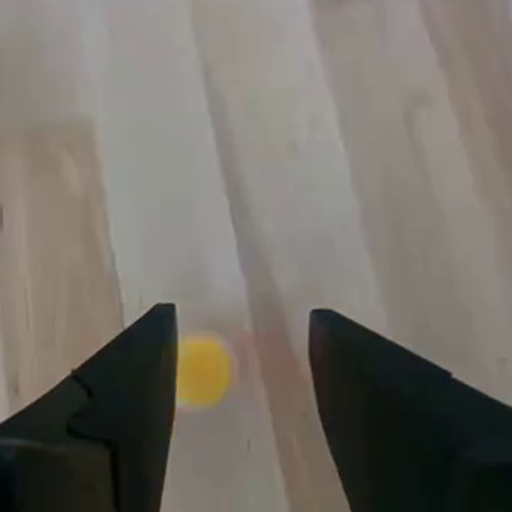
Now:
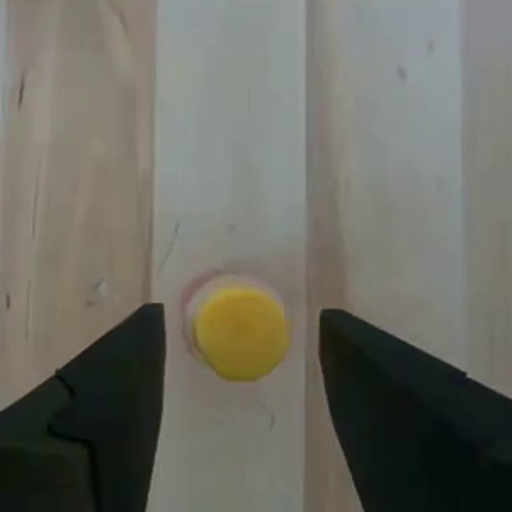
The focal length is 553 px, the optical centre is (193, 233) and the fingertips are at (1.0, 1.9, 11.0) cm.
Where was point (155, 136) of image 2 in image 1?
[111, 235]
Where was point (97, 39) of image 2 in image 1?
[53, 170]
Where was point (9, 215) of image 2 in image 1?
[6, 318]
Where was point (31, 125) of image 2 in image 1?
[12, 246]
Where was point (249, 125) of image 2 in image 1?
[182, 210]
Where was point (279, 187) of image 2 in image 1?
[215, 253]
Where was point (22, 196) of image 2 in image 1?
[15, 302]
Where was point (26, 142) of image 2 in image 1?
[10, 260]
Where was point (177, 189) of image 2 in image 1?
[136, 272]
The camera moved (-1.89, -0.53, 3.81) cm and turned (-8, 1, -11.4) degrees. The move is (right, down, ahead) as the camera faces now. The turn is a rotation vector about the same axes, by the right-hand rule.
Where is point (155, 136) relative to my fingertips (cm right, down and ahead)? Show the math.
Same point in image 1: (111, 235)
Lens distortion: small
Without the rotation = (111, 235) rotated by (8, -1, 11.4) degrees = (109, 140)
Shift in x = 109 - 155 = -46 px
Pixels from centre = 109 - 193 = -84 px
Depth = (focal length * move right - pixels from centre * move ahead) / shift = (553 * (-1.89) - (-84) * 3.81) / (-46) = (-1045.17 - (-320.04)) / (-46) = -725.13 / (-46) = 15.8 cm
Right of the camera = (x - centre x) * depth / focal length = (155 - 193) * 15.8 / 553 = -1.1 cm
Down from the camera = (y - centre y) * depth / focal length = (136 - 233) * 15.8 / 553 = -2.8 cm
From the fingertips = (right, down, depth) - fingertips = (-1.1, -2.8, 15.8) - (1.0, 1.9, 11.0) = (-2.1, -4.7, 4.8) cm
Would the fingertips close on that exact spot? no
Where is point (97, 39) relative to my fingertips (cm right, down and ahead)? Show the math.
Same point in image 1: (53, 170)
Lens distortion: small
Without the rotation = (53, 170) rotated by (8, -1, 11.4) degrees = (62, 61)
Shift in x = 62 - 97 = -35 px
Pixels from centre = 62 - 193 = -131 px
Depth = (focal length * move right - pixels from centre * move ahead) / shift = (553 * (-1.89) - (-131) * 3.81) / (-35) = (-1045.17 - (-499.11)) / (-35) = -546.06 / (-35) = 15.6 cm
Right of the camera = (x - centre x) * depth / focal length = (97 - 193) * 15.6 / 553 = -2.7 cm
Down from the camera = (y - centre y) * depth / focal length = (39 - 233) * 15.6 / 553 = -5.5 cm
From the fingertips = (right, down, depth) - fingertips = (-2.7, -5.5, 15.6) - (1.0, 1.9, 11.0) = (-3.7, -7.4, 4.6) cm
Would the fingertips close on that exact spot? no
